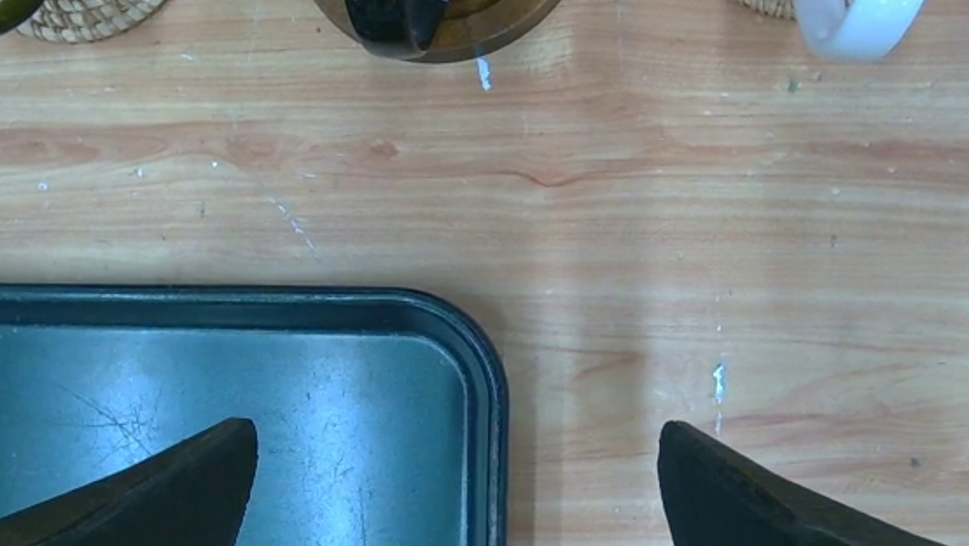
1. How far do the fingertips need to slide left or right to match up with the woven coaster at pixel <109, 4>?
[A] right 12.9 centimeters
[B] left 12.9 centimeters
[B] left 12.9 centimeters
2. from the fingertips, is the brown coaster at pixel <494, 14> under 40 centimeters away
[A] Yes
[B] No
[A] Yes
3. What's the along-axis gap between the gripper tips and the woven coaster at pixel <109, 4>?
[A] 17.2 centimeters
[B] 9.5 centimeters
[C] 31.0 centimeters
[A] 17.2 centimeters
